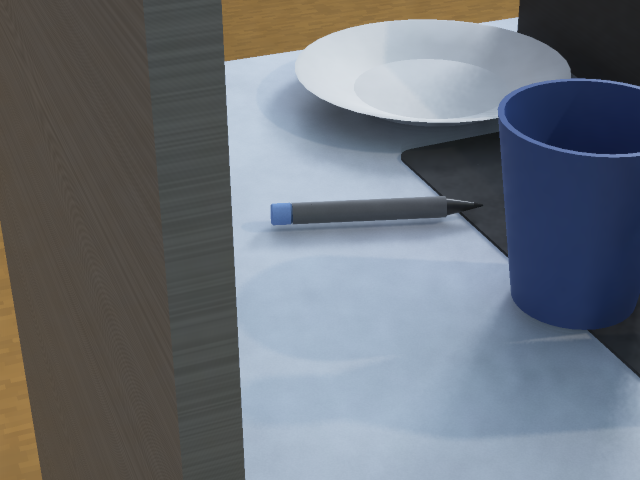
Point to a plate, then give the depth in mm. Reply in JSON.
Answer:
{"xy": [426, 70], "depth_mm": 835}

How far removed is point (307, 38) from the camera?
9.928 ft

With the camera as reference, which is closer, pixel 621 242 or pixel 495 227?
pixel 621 242

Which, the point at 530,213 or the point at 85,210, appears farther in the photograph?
the point at 530,213

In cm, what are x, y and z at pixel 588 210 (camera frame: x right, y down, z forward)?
(11.8, -1.3, 51.8)

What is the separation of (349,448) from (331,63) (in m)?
0.40

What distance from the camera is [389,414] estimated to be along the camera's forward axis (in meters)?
0.51

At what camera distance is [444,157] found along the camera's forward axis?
72.3 centimetres

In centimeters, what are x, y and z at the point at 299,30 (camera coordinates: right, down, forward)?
(-5.4, -54.8, 307.8)

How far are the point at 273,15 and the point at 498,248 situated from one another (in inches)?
103.60

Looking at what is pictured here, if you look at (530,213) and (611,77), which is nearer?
(530,213)

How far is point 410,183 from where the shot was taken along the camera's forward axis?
0.70 metres

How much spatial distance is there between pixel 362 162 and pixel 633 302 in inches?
8.45

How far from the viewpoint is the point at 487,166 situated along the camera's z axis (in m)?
0.71

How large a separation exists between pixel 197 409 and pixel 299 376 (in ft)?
0.60

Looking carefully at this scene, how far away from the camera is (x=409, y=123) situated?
76.0 centimetres

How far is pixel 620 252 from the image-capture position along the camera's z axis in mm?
534

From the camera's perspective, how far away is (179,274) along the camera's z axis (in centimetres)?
32.8
